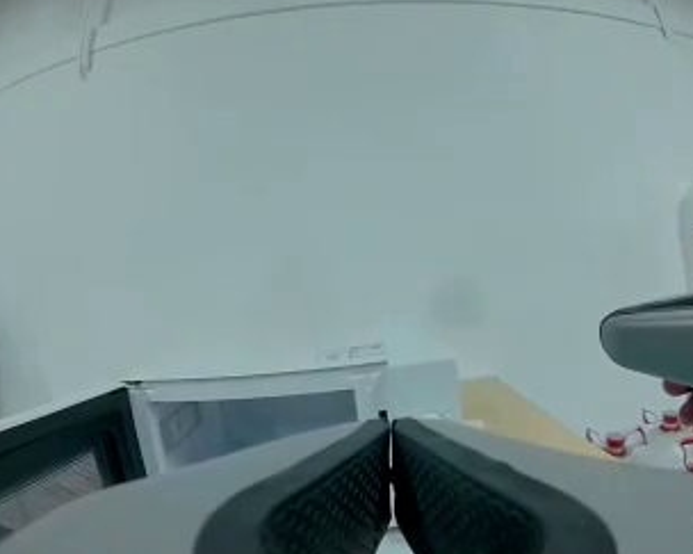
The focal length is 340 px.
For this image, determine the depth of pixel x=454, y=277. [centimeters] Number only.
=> 103.5
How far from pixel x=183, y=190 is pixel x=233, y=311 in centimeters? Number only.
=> 42.9
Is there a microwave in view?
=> Yep.
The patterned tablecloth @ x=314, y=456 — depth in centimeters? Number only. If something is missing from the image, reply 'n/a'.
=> n/a
